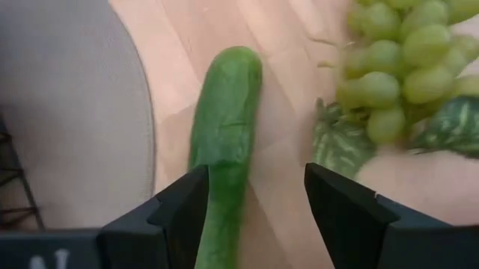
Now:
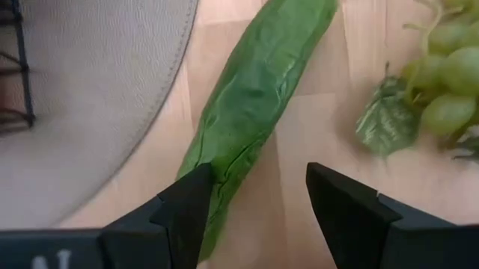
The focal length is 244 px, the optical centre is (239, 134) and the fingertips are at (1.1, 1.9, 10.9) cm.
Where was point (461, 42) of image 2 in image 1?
[367, 65]
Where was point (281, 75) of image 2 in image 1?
[234, 142]
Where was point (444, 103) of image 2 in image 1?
[379, 116]
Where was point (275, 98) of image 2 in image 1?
[236, 163]
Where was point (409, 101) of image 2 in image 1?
[354, 120]
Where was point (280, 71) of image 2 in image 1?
[232, 140]
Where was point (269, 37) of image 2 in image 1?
[213, 117]
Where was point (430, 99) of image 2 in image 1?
[369, 114]
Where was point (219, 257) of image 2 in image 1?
out of view
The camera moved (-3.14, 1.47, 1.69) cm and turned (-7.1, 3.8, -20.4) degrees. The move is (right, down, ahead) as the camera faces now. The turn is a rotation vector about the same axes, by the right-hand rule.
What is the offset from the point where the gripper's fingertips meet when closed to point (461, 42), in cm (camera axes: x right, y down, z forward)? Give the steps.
In image 1: (367, 65)
Lens distortion: small
Without the rotation = (367, 65) rotated by (7.1, -3.8, 20.4) degrees = (372, 82)
Shift in x = 372 - 461 = -89 px
Pixels from centre = 372 - 239 = 133 px
Depth = (focal length * move right - pixels from centre * move ahead) / shift = (244 * (-3.14) - 133 * 1.69) / (-89) = (-766.16 - 224.77) / (-89) = -990.93 / (-89) = 11.1 cm
Right of the camera = (x - centre x) * depth / focal length = (461 - 239) * 11.1 / 244 = 10.1 cm
Down from the camera = (y - centre y) * depth / focal length = (42 - 134) * 11.1 / 244 = -4.2 cm
Offset = (right, down, depth) - fingertips = (10.1, -4.2, 11.1) - (1.1, 1.9, 10.9) = (9.0, -6.1, 0.2) cm
Between the fingers? no
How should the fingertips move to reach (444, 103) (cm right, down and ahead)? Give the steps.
In image 1: (379, 116)
Lens distortion: small
Without the rotation = (379, 116) rotated by (7.1, -3.8, 20.4) degrees = (362, 133)
Shift in x = 362 - 444 = -82 px
Pixels from centre = 362 - 239 = 123 px
Depth = (focal length * move right - pixels from centre * move ahead) / shift = (244 * (-3.14) - 123 * 1.69) / (-82) = (-766.16 - 207.87) / (-82) = -974.03 / (-82) = 11.9 cm
Right of the camera: about 10.2 cm
Down from the camera: about -1.5 cm
Offset = (right, down, depth) - fingertips = (10.2, -1.5, 11.9) - (1.1, 1.9, 10.9) = (9.1, -3.4, 1.0) cm
Between the fingers? no
